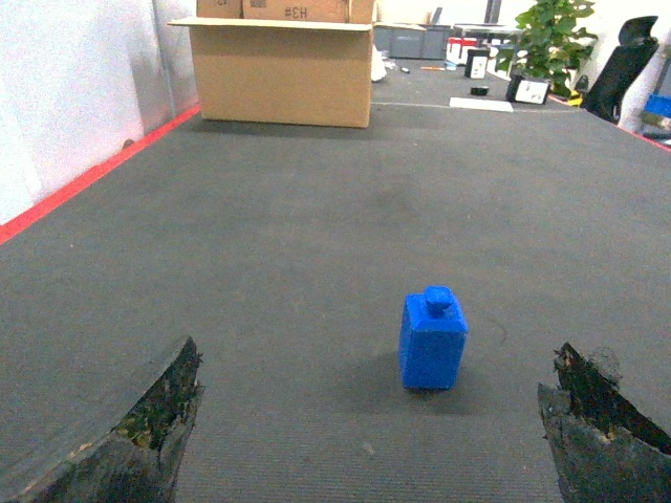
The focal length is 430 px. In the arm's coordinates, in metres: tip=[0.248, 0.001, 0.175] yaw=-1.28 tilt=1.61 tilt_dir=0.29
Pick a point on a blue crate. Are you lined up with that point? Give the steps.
Blue crate: at (434, 329)
Spot straight below the gripper: below the picture
Offset right in the picture ≈ 0.063 m
Offset up in the picture ≈ 0.192 m
Picture right, in the arm's axes = (cos(yaw), sin(yaw)) = (cos(-1.28), sin(-1.28)) = (0.287, -0.958)
Picture up, in the arm's axes = (-sin(yaw), cos(yaw)) = (0.958, 0.287)
Move = offset right × picture right + offset up × picture up = 0.063 × (0.287, -0.958) + 0.192 × (0.958, 0.287) = (0.202, -0.005) m
Target = tip + move = (0.248, 0.001) + (0.202, -0.005) = (0.450, -0.004) m
Distance to move = √(0.202² + (-0.005)²) = 0.202 m
Lined up (within 0.02 m)? 0.202 ≥ 0.02, so no
